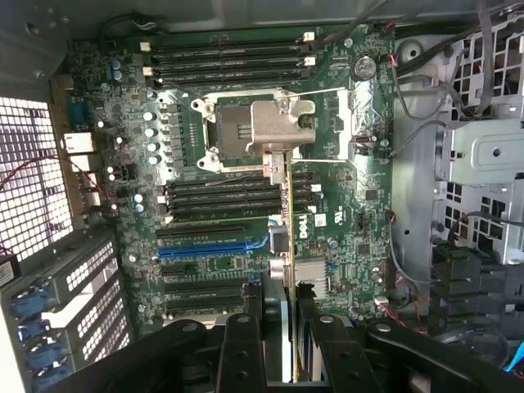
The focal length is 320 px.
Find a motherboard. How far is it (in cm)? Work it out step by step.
Location: (217, 143)
Opposite edges: (85, 189), (390, 171)
Size in the image = √((390 - 85)² + (189 - 171)²) = 306 px
Actual size ≈ 29.8 cm
Distance = focal length × actual size / size in the image = 320 × 29.8 / 306 = 31.2 cm
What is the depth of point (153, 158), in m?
0.307
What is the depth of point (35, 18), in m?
0.212
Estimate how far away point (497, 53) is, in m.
0.263
